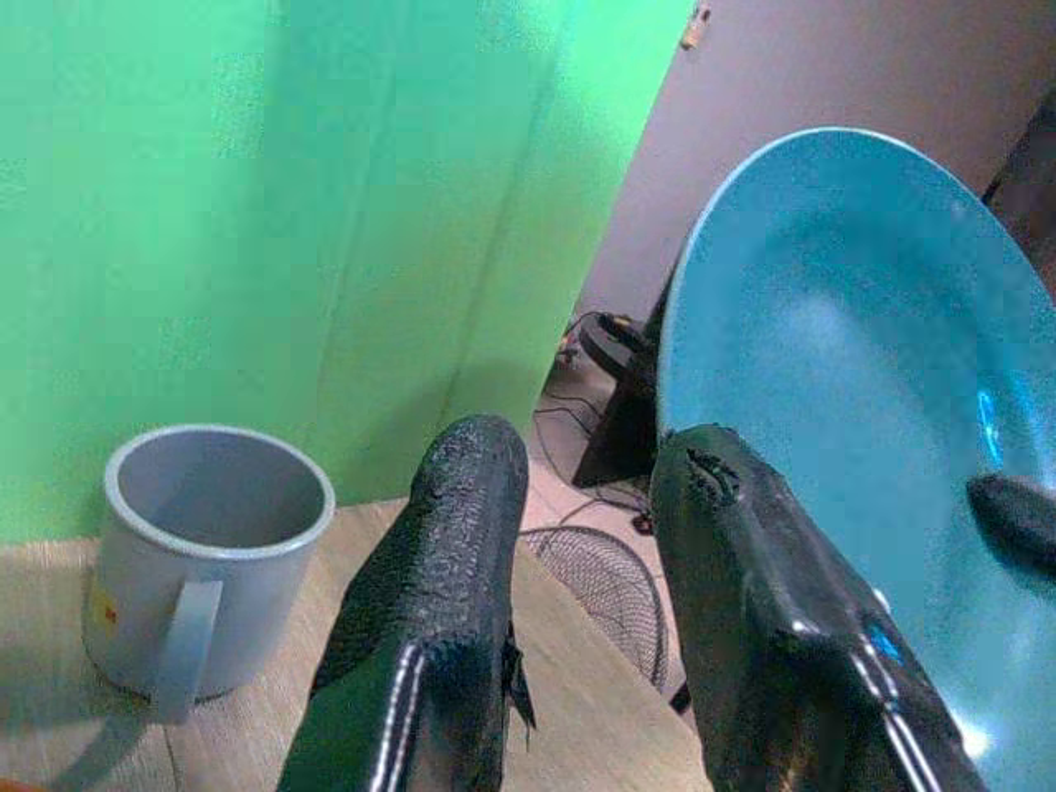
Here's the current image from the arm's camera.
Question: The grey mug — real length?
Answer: 11.6 centimeters.

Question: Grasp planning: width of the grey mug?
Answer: 8.1 centimeters.

